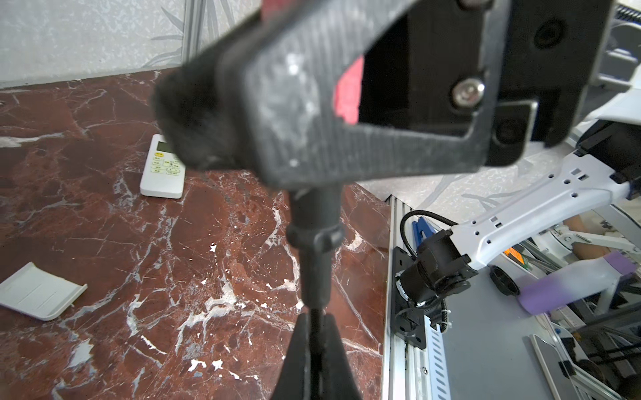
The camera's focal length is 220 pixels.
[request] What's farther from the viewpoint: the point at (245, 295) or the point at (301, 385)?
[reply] The point at (245, 295) is further away.
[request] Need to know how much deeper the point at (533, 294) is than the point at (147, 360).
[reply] The point at (533, 294) sits 41.6 centimeters further back.
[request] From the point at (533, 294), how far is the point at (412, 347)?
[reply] It's about 51.7 centimeters.
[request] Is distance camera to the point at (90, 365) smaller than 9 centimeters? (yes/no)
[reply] no
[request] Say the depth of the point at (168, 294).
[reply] It's about 27.9 centimeters away.
